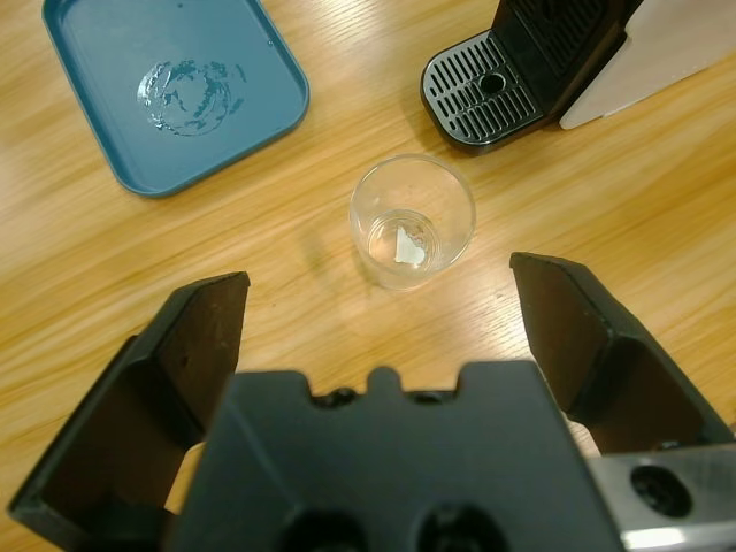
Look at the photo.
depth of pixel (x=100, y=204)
Roughly 27.3 cm
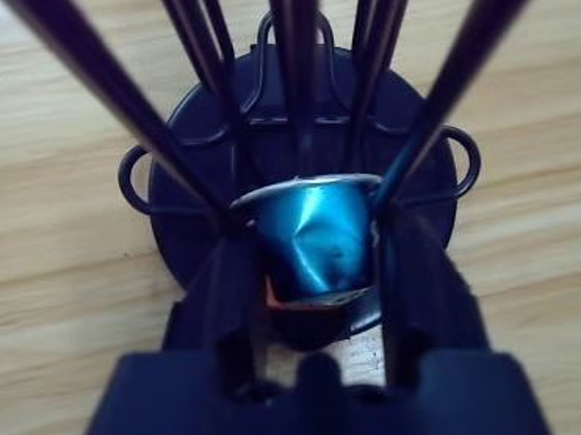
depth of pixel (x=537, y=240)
Roughly 17.1 cm
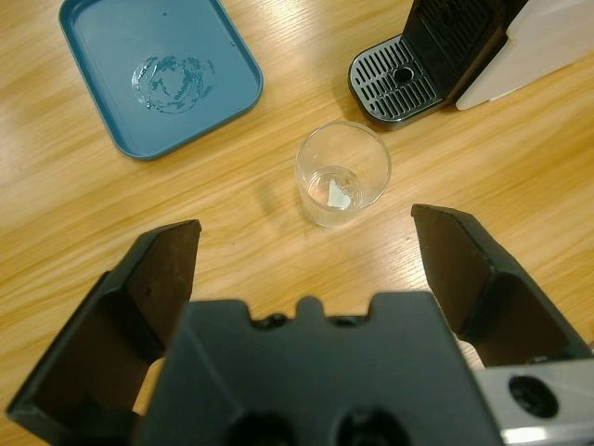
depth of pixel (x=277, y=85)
Roughly 30.2 cm
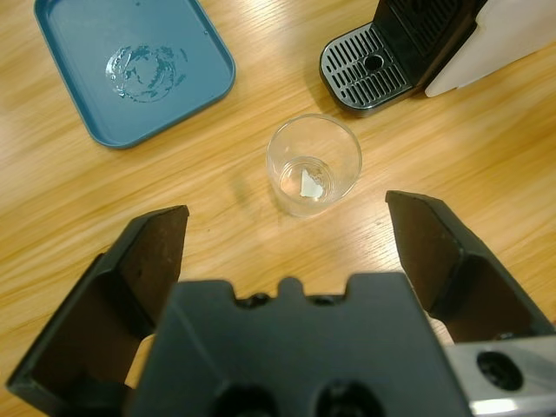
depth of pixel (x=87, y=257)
Roughly 26.3 cm
